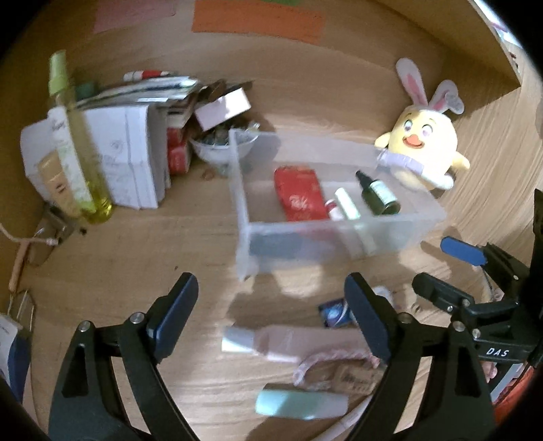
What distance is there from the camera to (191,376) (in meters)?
0.123

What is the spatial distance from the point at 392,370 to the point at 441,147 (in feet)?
1.302

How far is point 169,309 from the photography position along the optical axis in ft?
0.244

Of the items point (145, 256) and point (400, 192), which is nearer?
point (145, 256)

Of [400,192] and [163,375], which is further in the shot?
[400,192]

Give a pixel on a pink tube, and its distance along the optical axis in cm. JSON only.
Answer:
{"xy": [288, 342], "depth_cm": 14.8}

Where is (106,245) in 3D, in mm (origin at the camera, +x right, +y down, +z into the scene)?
(-192, 29, 186)

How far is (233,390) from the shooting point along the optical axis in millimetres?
120

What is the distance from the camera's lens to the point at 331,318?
0.557 ft

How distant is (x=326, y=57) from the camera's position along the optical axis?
26.9 cm

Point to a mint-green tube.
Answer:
(298, 403)

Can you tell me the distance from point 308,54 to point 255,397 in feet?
1.457

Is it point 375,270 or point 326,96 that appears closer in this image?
point 375,270

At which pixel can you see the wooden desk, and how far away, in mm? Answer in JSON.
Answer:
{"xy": [135, 244], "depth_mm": 197}

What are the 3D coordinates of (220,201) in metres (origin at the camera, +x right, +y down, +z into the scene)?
(-0.065, -0.024, 0.263)

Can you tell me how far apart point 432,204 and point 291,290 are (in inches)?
8.67

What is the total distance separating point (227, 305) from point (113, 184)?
199 mm

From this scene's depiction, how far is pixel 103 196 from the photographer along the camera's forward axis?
0.663 ft

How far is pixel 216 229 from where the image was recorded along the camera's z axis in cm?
23.0

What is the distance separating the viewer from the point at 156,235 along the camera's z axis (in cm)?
21.1
